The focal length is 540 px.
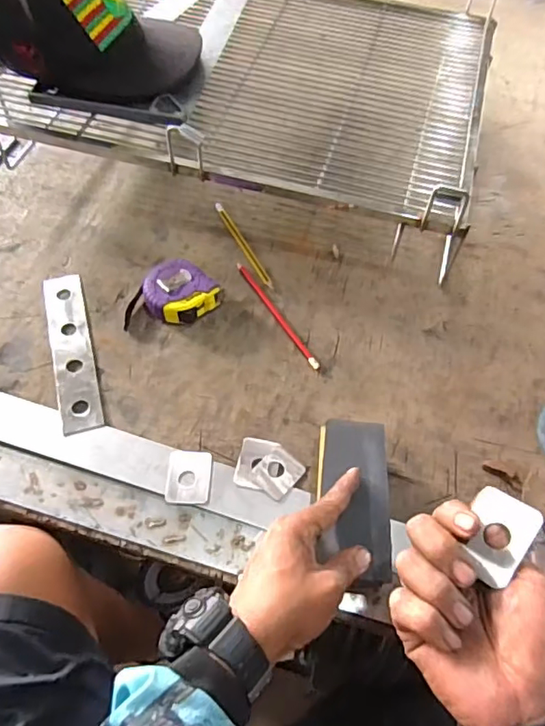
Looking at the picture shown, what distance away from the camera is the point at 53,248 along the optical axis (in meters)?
0.659

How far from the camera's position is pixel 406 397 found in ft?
1.832

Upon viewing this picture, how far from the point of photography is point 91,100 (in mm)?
637

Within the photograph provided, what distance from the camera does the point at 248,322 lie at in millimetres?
605

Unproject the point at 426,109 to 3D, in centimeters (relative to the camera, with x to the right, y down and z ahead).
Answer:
(20.8, -34.3, 74.0)

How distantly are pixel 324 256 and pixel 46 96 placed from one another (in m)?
0.369

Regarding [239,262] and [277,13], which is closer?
[239,262]

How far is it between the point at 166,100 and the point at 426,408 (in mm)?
449

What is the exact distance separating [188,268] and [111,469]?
0.229 meters

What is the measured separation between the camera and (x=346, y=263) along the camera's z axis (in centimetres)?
65.5

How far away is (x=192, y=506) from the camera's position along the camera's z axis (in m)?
0.490

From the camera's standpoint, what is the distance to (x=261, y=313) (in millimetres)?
611

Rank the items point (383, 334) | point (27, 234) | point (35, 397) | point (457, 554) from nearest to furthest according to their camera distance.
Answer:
1. point (457, 554)
2. point (35, 397)
3. point (383, 334)
4. point (27, 234)

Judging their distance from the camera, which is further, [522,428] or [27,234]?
[27,234]

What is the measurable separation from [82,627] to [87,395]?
0.697ft

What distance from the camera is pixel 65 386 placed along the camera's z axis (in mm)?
550

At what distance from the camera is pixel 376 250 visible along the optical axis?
2.175ft

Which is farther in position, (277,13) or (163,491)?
(277,13)

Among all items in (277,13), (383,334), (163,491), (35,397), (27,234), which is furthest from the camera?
(277,13)

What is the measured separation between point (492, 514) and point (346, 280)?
366 mm

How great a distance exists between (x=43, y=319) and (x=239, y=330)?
213mm

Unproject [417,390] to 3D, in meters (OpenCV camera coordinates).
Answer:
(0.152, 0.029, 0.564)

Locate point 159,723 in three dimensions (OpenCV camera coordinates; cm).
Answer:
(-6.2, 19.9, 29.6)
